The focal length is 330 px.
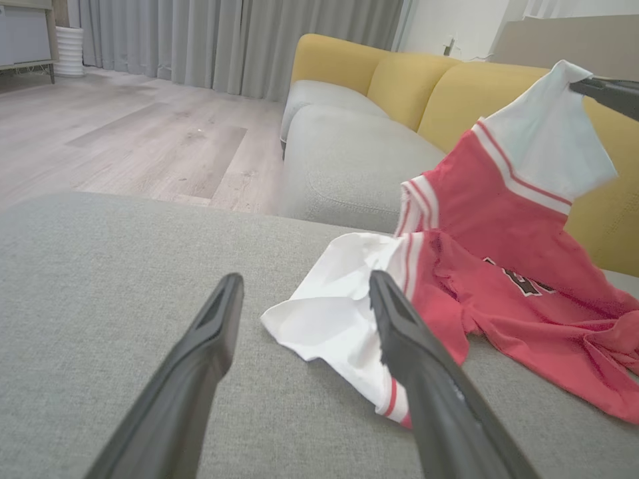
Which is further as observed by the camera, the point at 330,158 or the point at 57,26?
the point at 57,26

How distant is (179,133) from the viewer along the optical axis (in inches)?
73.18

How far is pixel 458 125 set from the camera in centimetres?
125.7

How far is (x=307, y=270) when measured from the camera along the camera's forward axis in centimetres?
32.9

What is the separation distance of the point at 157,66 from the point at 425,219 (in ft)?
12.565

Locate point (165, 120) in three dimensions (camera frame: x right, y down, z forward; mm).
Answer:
(-976, -759, 2037)

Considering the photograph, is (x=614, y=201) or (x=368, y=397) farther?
(x=614, y=201)

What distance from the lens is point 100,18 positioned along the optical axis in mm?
2983

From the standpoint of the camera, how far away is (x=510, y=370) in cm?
26.6

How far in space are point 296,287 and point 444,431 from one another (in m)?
0.245

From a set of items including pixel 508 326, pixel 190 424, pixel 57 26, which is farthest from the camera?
pixel 57 26

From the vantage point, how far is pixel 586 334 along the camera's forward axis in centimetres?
29.5

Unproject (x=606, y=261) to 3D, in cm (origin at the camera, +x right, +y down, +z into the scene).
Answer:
(58.6, 4.6, 67.0)

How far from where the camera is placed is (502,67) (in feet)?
3.825

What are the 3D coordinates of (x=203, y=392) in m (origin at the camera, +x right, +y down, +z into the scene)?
(-0.026, 0.034, 0.069)

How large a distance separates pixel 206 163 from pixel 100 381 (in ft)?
4.899

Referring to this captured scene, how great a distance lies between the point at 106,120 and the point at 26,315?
201.0cm

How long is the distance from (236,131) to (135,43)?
199.3 centimetres

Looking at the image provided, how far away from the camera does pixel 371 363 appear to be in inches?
8.56

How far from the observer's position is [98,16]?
9.769 ft

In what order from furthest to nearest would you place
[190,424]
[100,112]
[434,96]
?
[100,112] > [434,96] > [190,424]

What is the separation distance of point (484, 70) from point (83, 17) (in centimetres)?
365.6

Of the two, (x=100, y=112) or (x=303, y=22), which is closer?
(x=100, y=112)
